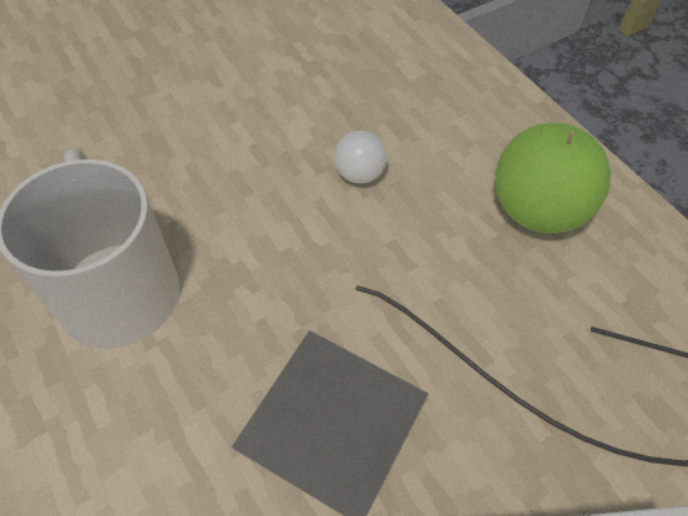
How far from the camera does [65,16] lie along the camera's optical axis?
580mm

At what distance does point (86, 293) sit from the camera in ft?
1.13

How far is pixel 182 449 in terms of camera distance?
369 millimetres

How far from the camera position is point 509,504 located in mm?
355

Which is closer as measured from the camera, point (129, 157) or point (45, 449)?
point (45, 449)

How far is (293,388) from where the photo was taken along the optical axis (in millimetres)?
387

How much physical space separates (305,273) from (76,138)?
224 millimetres

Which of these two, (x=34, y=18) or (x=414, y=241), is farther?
(x=34, y=18)

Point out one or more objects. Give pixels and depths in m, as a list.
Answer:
- tile (332, 425): 0.375 m
- mug (82, 232): 0.415 m
- ball (360, 157): 0.449 m

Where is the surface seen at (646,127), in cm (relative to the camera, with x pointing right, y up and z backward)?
(91.0, 39.2, -182.7)

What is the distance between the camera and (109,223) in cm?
41.8

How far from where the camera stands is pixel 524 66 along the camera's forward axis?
196.2 centimetres

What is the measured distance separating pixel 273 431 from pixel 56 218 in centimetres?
18.9

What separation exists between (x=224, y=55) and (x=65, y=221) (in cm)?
23.5

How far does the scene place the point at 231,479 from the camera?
0.36 meters

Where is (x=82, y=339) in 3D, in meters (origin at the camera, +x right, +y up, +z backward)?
(-0.164, -0.051, -0.395)

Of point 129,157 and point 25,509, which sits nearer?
point 25,509

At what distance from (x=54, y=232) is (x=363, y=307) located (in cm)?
20.4
